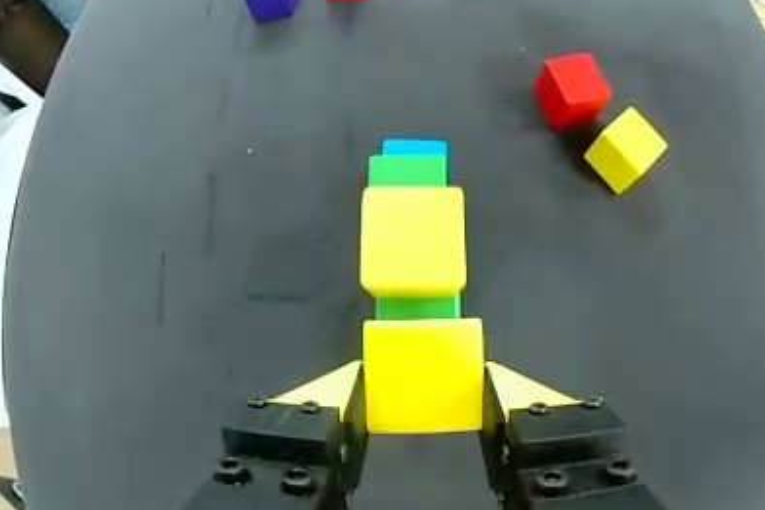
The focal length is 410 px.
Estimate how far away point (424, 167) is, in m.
0.163
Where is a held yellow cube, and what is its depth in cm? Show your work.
Position in the image: (422, 370)
Opposite edges: (363, 377), (483, 377)
Size in pixels = 483 - 363 = 120 px
Real size ≈ 3.1 cm
Depth = focal length · real size / size in pixels = 410 · 3.1 / 120 = 10.6 cm
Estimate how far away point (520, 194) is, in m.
0.220
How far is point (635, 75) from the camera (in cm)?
24.4
